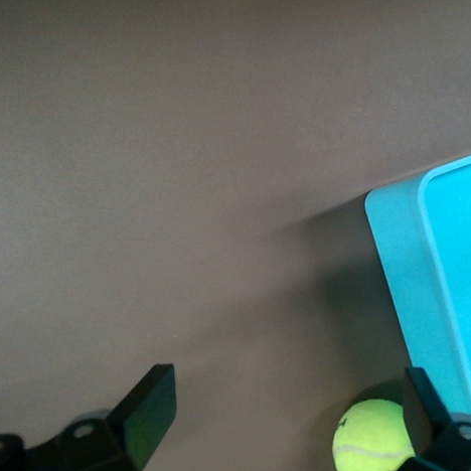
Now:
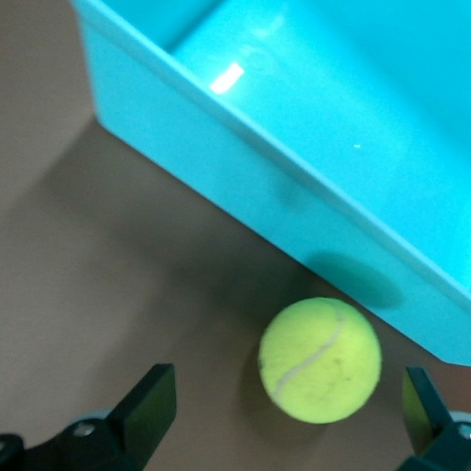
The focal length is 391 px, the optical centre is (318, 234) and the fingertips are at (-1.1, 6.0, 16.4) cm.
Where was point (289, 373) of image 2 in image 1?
[355, 449]
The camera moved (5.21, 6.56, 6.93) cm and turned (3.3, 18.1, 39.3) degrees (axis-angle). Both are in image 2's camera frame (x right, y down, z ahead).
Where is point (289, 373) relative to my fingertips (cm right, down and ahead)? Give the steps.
Match in image 1: (355, 449)
Lens distortion: small
Without the rotation = (355, 449) rotated by (-3.3, -18.1, -39.3) degrees = (375, 437)
Parallax in x = 375 - 289 = 86 px
Pixels from centre = 375 - 318 = 57 px
Depth = (focal length · move right - pixels from centre · move ahead) / parallax = (391 · 5.21 - 57 · 6.93) / 86 = (2037.11 - 395.01) / 86 = 1642.1 / 86 = 19.1 cm
Right of the camera = (x - centre x) · depth / focal length = (289 - 318) · 19.1 / 391 = -1.4 cm
Down from the camera = (y - centre y) · depth / focal length = (373 - 234) · 19.1 / 391 = 6.8 cm
Offset = (right, down, depth) - fingertips = (-1.4, 6.8, 19.1) - (-1.1, 6.0, 16.4) = (-0.3, 0.8, 2.7) cm
Between the fingers? no
